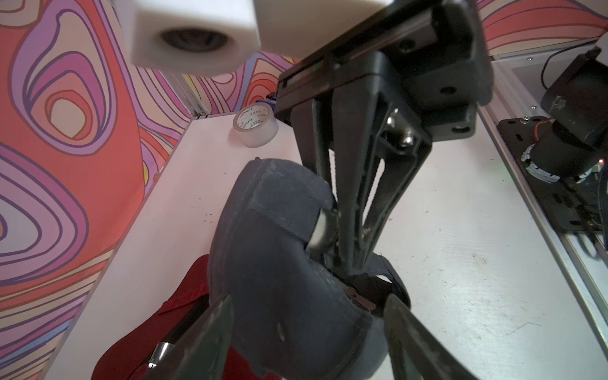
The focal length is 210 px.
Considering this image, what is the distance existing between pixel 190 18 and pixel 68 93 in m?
0.556

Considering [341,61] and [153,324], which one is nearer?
[341,61]

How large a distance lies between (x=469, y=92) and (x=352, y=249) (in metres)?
0.084

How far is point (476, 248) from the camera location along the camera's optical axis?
284mm

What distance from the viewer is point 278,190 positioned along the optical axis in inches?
3.64

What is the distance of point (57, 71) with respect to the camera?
1.270ft

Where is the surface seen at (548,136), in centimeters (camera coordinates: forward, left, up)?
(28.6, -32.8, 6.3)

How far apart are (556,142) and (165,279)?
0.613m

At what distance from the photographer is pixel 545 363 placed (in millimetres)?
214

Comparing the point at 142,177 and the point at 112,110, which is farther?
the point at 142,177

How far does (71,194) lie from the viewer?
39.5 cm

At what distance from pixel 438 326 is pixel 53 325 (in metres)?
0.602

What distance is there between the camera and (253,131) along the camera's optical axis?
47.3 centimetres

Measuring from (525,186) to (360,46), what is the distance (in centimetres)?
37.6

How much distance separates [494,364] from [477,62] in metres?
0.291

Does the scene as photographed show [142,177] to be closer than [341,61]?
No

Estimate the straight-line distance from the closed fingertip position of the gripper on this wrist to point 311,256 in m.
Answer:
0.021

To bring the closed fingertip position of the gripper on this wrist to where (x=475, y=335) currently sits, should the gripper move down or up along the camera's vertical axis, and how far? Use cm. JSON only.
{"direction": "down", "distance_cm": 10.6}

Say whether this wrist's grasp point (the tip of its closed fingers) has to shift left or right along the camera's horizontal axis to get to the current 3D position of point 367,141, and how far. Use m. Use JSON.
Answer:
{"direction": "right", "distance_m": 0.026}

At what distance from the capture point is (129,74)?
1.661 feet

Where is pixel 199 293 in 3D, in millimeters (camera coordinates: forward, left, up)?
(311, 154, -146)

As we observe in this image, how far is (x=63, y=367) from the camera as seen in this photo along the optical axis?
32.4 cm

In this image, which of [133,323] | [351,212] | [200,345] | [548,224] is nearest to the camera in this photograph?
[200,345]

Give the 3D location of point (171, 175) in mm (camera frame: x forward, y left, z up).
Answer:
(515, 324, 25)

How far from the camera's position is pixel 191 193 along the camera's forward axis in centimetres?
46.3

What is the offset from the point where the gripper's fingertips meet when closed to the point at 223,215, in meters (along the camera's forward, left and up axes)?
(0.012, 0.041, 0.037)

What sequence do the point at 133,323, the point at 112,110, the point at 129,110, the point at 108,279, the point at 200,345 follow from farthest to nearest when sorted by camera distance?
the point at 129,110
the point at 112,110
the point at 108,279
the point at 133,323
the point at 200,345
